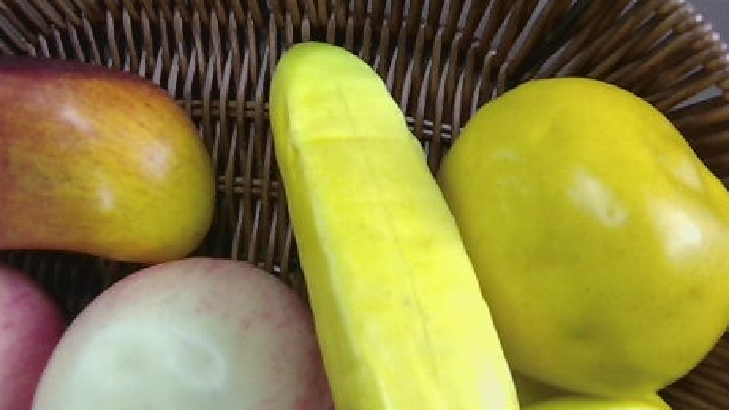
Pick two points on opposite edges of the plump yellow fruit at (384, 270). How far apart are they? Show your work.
Actual span ≈ 3.4 cm
Endpoints: (308, 288), (464, 252)
Span in pixels = √((464 - 308)² + (288 - 252)²) = 160 px
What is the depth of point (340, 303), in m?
0.150
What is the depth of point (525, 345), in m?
0.161
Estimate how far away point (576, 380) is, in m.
0.162
